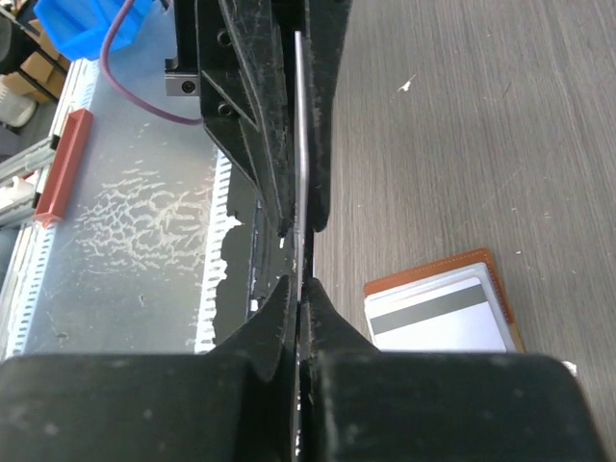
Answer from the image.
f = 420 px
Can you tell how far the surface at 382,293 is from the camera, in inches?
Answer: Approximately 12.8 inches.
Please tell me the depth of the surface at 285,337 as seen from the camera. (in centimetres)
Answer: That's 9.0 centimetres.
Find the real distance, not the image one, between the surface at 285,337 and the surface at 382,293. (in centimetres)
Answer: Around 24.3 centimetres.
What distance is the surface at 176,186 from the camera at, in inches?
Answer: Its depth is about 21.0 inches.
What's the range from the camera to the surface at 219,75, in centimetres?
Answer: Close to 16.7 centimetres.
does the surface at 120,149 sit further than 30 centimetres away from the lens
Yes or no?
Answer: yes
